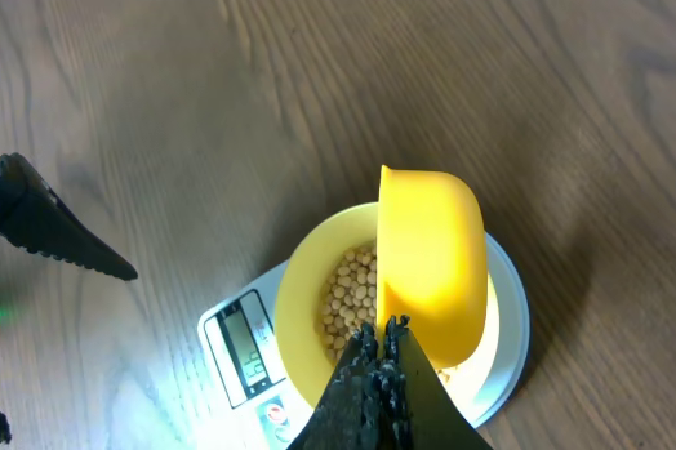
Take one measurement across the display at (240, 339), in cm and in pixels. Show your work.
Real span ≈ 5.3 cm
Opposite edges: (230, 315), (257, 382)
Span in the image = √((257 − 230)² + (382 − 315)²) = 72 px
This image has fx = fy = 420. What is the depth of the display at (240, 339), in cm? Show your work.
Distance from the camera = focal length × real span / span in the image = 420 × 5.3 / 72 = 30.9 cm
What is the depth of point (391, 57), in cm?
35.2
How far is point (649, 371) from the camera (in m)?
0.248
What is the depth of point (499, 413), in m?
0.264
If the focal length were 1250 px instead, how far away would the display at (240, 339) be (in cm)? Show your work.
Distance from the camera = focal length × real span / span in the image = 1250 × 5.3 / 72 = 92.0 cm
